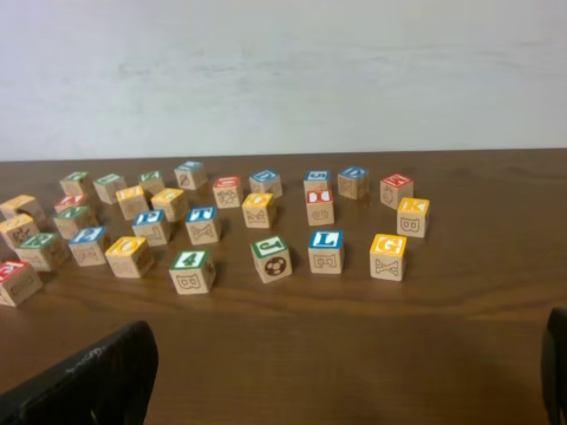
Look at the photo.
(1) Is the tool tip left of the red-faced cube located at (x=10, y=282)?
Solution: No.
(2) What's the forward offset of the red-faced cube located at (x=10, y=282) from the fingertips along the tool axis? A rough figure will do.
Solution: Approximately 0.22 metres.
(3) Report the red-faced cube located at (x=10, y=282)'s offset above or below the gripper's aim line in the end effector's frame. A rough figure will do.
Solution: Down 0.14 metres.
